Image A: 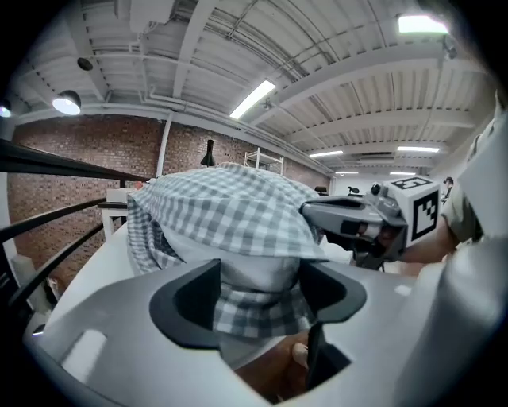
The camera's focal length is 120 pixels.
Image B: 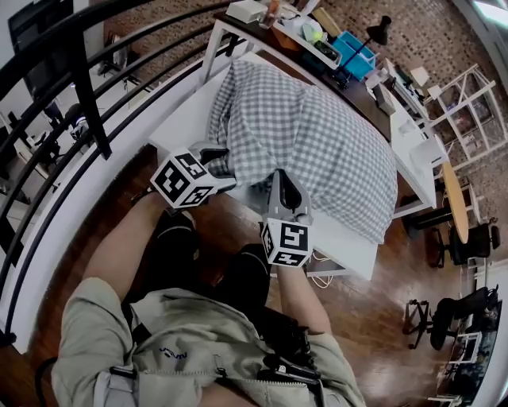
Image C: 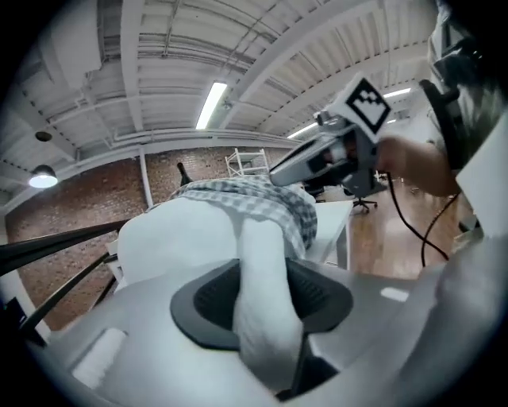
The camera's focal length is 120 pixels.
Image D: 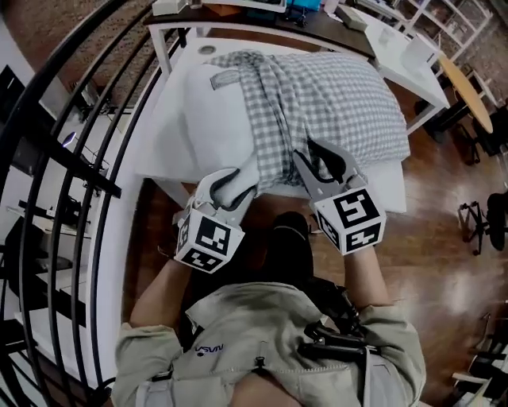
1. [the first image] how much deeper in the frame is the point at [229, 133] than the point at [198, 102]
74 cm.
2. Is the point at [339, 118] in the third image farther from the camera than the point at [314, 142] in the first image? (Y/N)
N.
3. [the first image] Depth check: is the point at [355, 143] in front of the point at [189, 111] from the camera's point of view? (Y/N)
N.
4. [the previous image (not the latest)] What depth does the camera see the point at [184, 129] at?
224 cm.
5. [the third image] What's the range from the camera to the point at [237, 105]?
202 cm.
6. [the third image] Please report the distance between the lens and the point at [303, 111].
311 cm.
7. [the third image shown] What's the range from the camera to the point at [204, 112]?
165 cm.
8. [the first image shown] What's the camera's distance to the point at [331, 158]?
447 cm.
